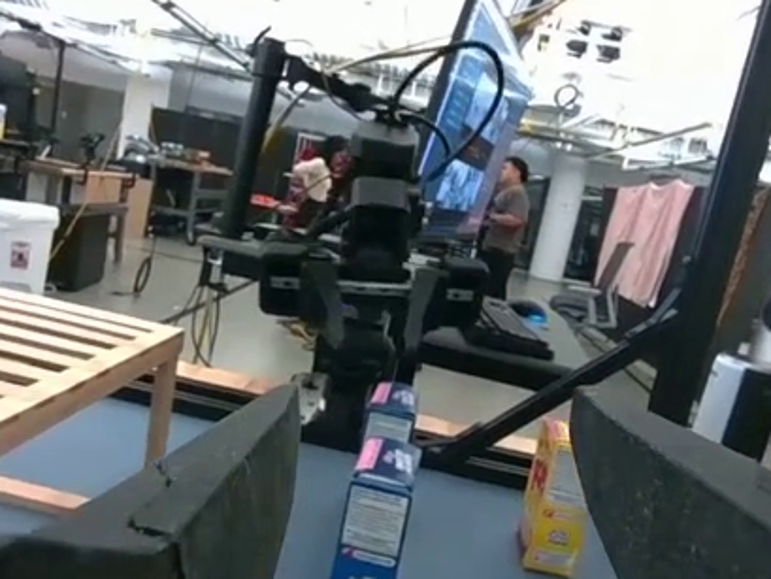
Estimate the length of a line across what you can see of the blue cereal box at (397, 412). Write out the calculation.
Real size ≈ 4.3 cm
Opposite edges: (366, 409), (415, 414)
Apparent size = √((415 - 366)² + (414 - 409)²) = 49 px
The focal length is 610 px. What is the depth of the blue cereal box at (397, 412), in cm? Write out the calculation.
Depth = focal length × real size / apparent size = 610 × 4.3 / 49 = 53.5 cm
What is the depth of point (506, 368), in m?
1.082
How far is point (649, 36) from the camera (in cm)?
462.2
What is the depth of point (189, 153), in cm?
537.6
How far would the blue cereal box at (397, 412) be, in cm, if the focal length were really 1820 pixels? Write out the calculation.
Depth = focal length × real size / apparent size = 1820 × 4.3 / 49 = 159.7 cm
